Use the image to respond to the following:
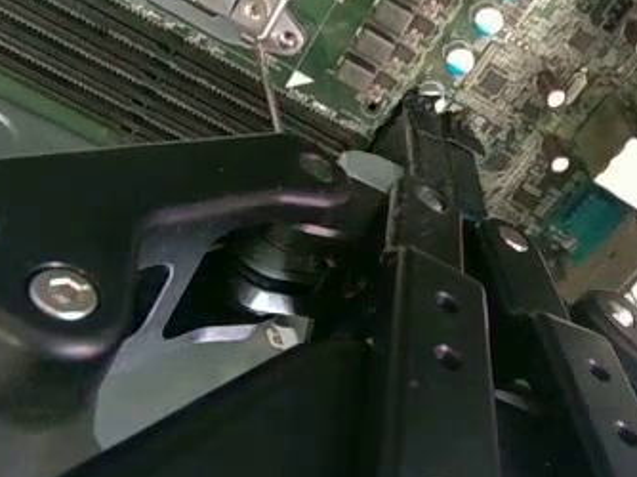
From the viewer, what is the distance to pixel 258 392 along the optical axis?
0.253 feet

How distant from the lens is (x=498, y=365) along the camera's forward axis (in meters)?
0.10

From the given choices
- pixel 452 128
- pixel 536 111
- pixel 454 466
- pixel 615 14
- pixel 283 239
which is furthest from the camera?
pixel 536 111

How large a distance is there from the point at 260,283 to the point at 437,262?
26mm

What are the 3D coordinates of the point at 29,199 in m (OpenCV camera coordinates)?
(-0.030, -0.004, 0.080)

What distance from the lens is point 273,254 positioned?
0.354 ft

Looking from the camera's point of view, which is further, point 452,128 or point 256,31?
point 256,31

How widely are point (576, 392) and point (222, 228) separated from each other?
4.7cm

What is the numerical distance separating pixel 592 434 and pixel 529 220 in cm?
17.3

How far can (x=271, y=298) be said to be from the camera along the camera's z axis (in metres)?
0.11

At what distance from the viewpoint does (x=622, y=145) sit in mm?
198

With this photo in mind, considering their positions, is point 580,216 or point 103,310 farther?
point 580,216

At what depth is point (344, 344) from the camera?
0.289ft

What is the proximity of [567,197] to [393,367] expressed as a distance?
17.8cm

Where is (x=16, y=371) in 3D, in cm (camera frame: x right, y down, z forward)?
(-2.6, 1.1, 6.8)

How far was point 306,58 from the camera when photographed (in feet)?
0.73

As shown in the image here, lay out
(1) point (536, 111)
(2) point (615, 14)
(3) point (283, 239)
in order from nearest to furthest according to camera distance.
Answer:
1. (3) point (283, 239)
2. (2) point (615, 14)
3. (1) point (536, 111)

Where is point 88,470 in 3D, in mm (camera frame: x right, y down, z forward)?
(-18, 19, 63)

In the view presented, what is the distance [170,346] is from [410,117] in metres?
0.07

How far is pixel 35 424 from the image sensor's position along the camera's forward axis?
0.07m

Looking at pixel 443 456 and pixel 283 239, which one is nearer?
pixel 443 456

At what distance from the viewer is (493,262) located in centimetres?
11.5
